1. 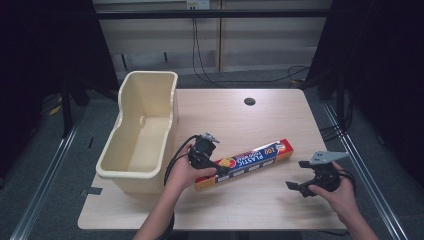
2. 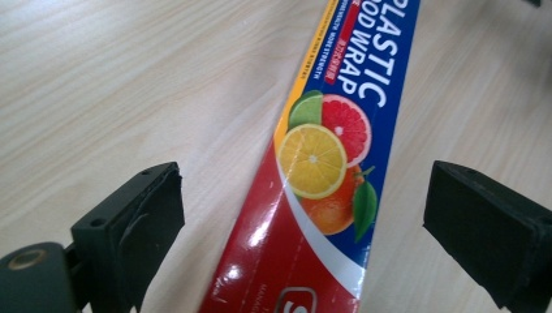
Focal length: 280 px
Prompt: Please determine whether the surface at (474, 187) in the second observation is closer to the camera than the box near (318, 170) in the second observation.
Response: Yes

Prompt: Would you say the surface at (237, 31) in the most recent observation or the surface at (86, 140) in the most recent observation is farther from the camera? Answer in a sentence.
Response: The surface at (237, 31) in the most recent observation is deeper.

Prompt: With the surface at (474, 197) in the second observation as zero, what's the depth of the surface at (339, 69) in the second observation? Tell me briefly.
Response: The gap is 6.2 centimeters.

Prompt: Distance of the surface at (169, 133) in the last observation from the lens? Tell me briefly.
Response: It's roughly 15.6 centimeters from the lens.

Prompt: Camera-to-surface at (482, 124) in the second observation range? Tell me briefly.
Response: Somewhere near 21.3 centimeters.

